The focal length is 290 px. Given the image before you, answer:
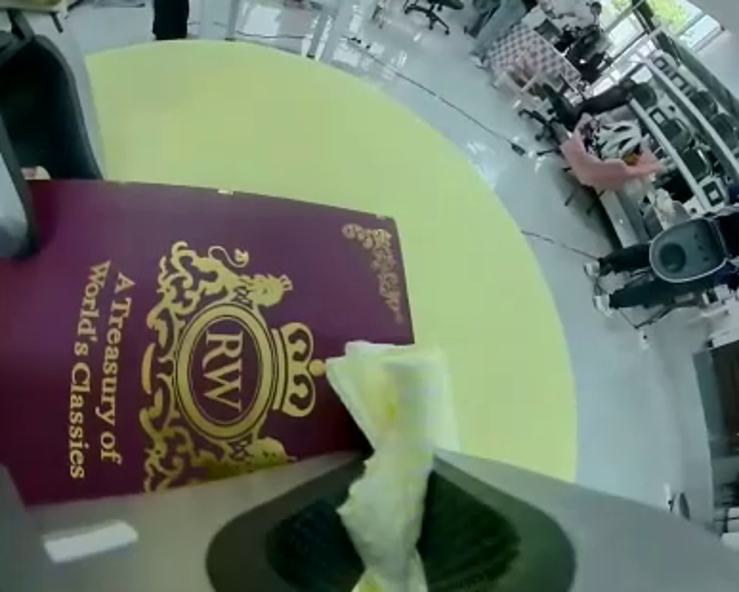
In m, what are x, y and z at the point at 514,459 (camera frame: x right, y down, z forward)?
(0.106, 0.122, 0.178)

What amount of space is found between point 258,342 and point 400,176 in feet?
0.635

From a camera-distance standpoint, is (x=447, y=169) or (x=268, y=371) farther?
(x=447, y=169)

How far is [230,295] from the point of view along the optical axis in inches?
4.23

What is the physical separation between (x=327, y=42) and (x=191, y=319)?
2.117 m

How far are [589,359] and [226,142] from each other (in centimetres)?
193.2

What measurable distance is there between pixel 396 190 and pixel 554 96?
3.247 meters

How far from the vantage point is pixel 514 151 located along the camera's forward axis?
2.039 metres

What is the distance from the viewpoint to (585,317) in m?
1.540

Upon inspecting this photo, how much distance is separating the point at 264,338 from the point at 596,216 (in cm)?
328.6

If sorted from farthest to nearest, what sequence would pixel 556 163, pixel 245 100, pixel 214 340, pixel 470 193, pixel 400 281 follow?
1. pixel 556 163
2. pixel 470 193
3. pixel 245 100
4. pixel 400 281
5. pixel 214 340

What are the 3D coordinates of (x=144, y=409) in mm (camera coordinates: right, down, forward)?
(-78, 38, 83)

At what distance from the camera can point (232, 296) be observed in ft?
0.353

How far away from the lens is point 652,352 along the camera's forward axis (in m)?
1.832

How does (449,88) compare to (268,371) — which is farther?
(449,88)

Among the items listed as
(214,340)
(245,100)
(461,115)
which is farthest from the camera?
(461,115)

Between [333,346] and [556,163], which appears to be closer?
[333,346]

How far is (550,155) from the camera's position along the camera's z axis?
2395mm

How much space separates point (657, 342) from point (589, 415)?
174.2 centimetres

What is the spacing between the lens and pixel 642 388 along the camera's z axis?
156.5cm

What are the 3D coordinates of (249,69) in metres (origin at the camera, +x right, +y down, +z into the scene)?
(-0.117, -0.211, 0.224)

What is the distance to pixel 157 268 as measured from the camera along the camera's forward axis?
10.0 centimetres

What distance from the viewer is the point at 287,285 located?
0.387 feet
